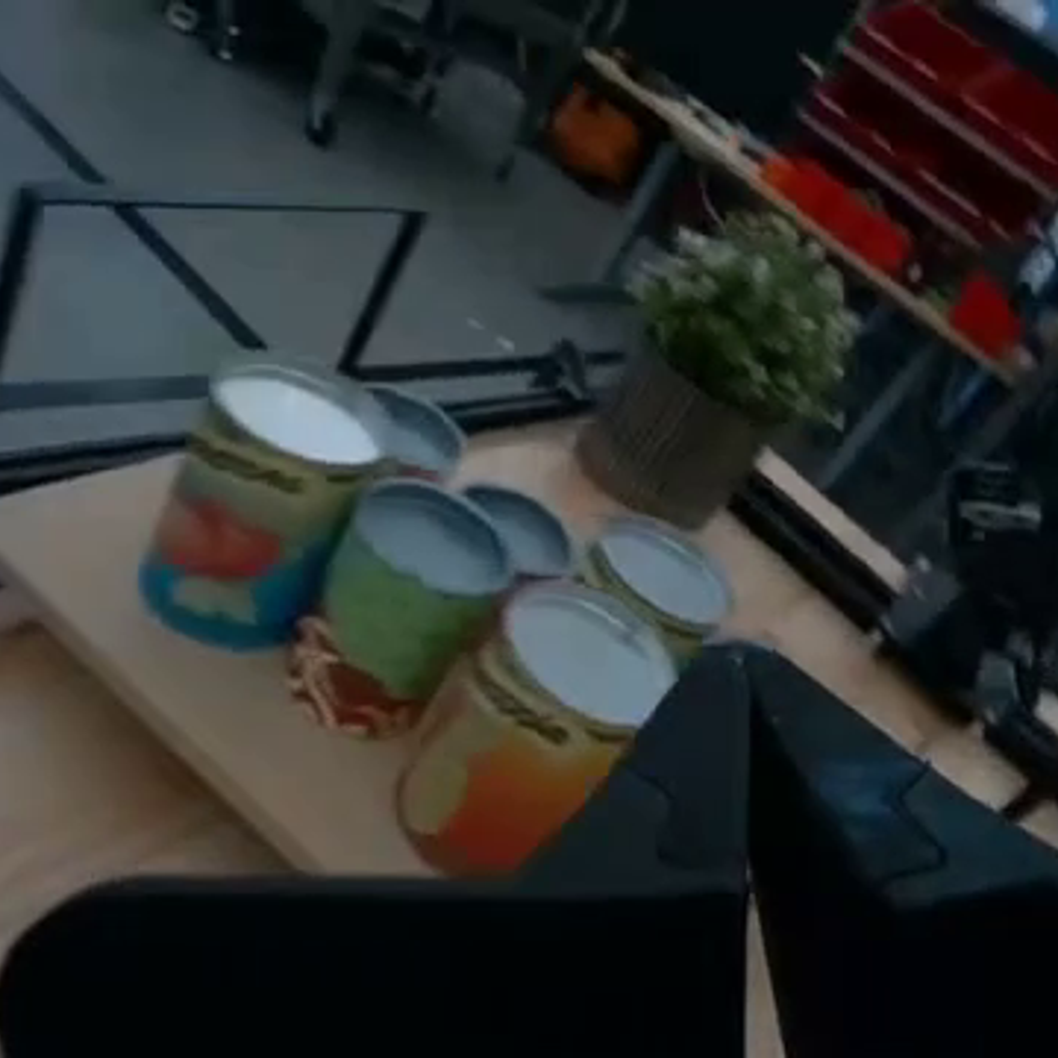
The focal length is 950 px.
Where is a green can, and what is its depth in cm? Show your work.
Location: (415, 583)
Edge pixels: (343, 730), (456, 497)
Size in the image = √((456 - 343)² + (730 - 497)²) = 259 px
True size ≈ 10.1 cm
Depth = focal length · true size / size in the image = 950 · 10.1 / 259 = 37.0 cm
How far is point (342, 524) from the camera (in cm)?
36.0
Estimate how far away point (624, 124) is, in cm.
400.4
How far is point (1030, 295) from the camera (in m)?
2.824
